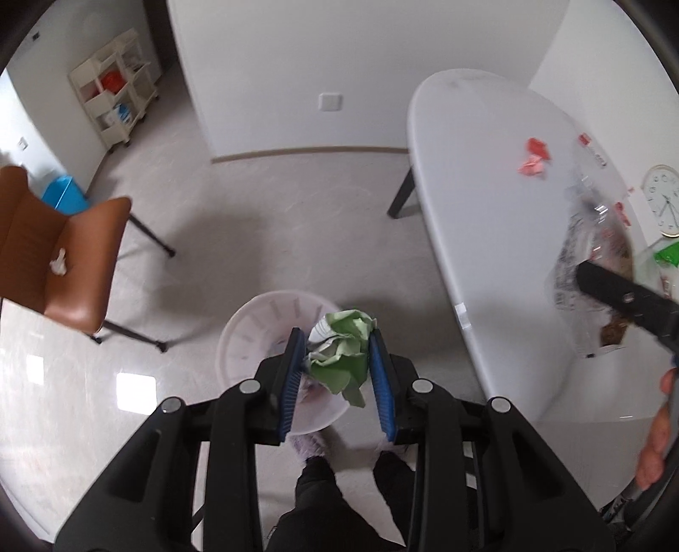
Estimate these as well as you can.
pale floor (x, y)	x=254, y=220
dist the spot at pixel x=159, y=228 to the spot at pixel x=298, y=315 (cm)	100.9
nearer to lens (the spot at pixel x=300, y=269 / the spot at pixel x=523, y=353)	spot at pixel x=523, y=353
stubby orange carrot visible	N
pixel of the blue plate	no blue plate visible
